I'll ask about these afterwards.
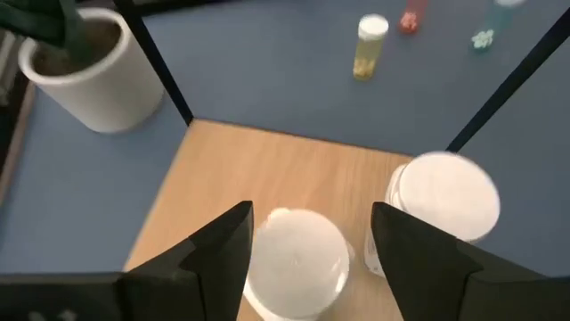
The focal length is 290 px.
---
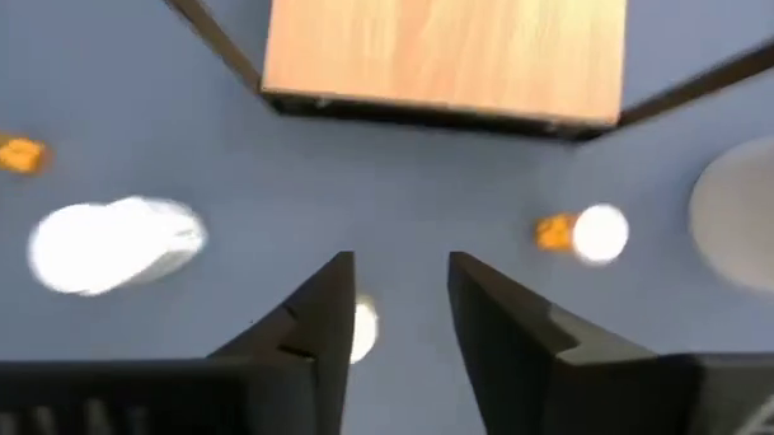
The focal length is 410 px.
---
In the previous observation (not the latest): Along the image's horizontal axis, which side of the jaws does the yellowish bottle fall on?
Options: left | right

right

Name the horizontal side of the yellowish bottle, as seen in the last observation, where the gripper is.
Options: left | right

right

